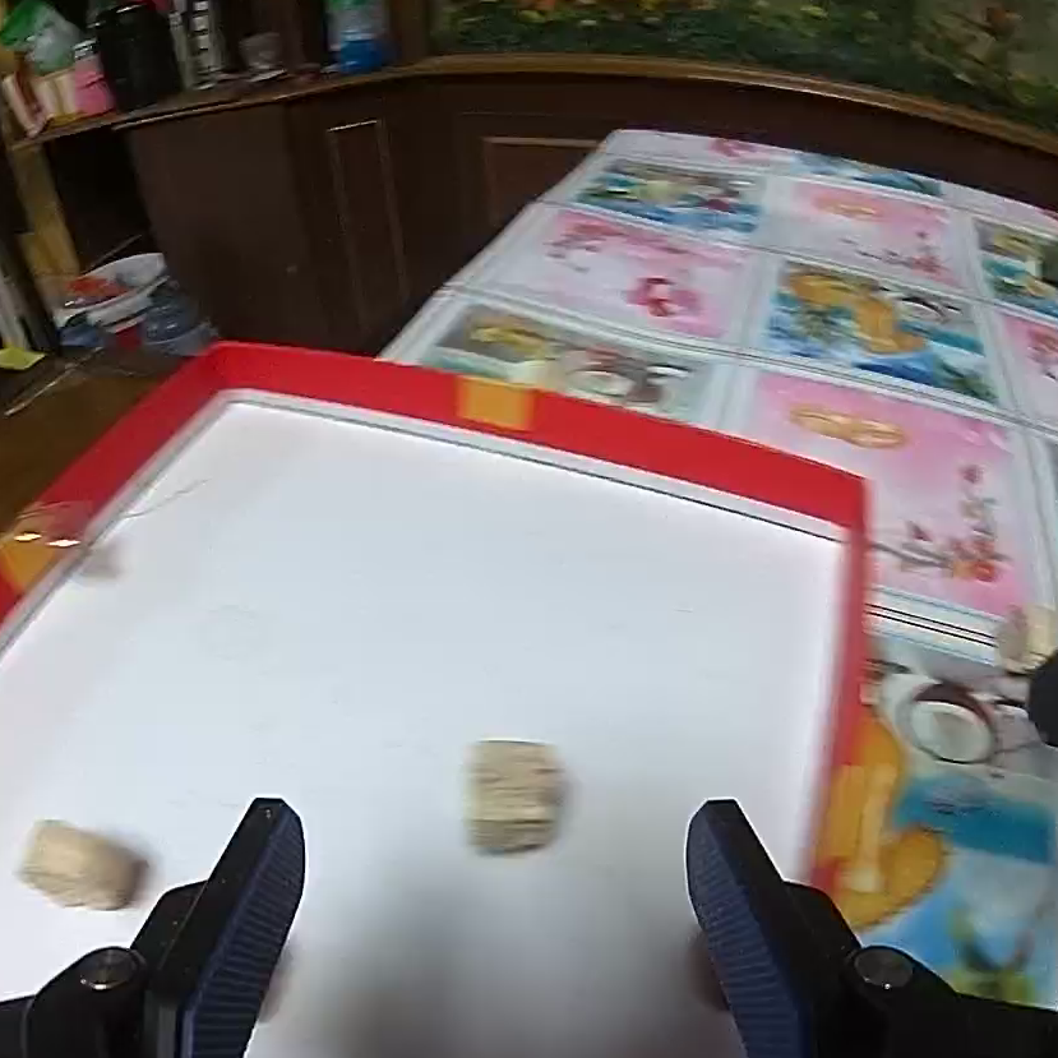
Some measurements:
The width across the pale beige cut chunk seen at (514, 779) works out to 0.8 in.
